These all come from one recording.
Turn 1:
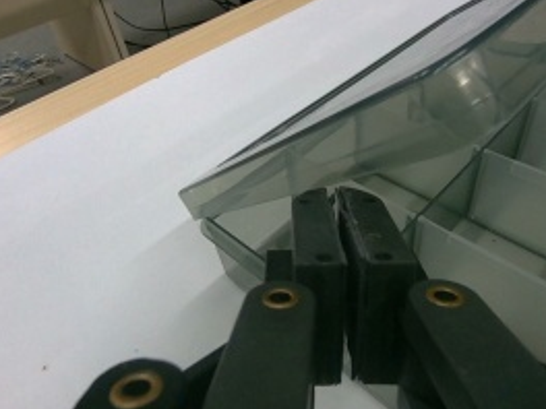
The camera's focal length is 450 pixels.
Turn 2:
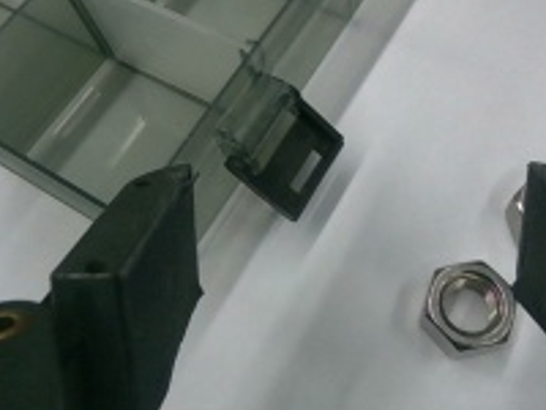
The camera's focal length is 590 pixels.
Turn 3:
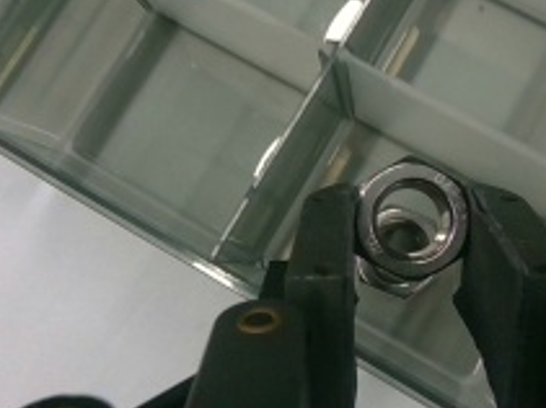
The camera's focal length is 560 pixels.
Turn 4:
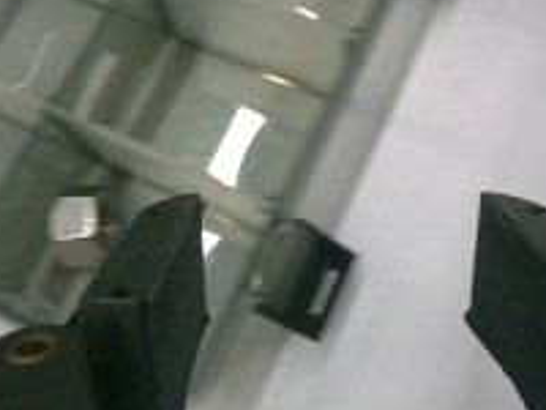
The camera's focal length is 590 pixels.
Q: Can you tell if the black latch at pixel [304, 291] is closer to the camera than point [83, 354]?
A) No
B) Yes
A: A) No
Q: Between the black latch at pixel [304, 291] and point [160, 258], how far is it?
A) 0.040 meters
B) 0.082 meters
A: B) 0.082 meters
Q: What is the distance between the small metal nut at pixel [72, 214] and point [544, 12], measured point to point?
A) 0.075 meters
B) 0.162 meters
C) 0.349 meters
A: B) 0.162 meters
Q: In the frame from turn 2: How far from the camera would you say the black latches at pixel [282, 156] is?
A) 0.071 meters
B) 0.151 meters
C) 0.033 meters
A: B) 0.151 meters
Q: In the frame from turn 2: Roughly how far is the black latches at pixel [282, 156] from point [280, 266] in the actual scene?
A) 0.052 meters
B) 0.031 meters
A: B) 0.031 meters
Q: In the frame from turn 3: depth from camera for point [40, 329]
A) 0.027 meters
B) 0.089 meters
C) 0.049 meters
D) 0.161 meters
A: D) 0.161 meters
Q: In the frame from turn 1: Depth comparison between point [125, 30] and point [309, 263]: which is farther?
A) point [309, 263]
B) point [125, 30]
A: B) point [125, 30]
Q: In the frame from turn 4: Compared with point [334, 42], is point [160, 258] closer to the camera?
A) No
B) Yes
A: B) Yes
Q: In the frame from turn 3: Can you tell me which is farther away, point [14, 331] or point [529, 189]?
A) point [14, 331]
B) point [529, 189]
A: A) point [14, 331]
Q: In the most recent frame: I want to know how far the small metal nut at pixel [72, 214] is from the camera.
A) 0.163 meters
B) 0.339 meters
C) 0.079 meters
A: A) 0.163 meters
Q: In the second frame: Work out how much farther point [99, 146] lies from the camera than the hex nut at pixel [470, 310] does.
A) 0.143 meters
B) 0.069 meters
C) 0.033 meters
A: C) 0.033 meters
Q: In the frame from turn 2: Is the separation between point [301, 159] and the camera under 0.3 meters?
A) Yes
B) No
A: A) Yes
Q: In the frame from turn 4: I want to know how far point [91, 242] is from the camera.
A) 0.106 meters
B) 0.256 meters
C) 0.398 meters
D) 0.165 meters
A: D) 0.165 meters
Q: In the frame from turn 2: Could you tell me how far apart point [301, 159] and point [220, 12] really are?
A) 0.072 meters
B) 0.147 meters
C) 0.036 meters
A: A) 0.072 meters
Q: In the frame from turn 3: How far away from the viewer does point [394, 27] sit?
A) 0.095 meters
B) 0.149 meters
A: B) 0.149 meters
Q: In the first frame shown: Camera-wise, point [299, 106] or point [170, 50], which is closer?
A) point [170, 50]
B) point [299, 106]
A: B) point [299, 106]
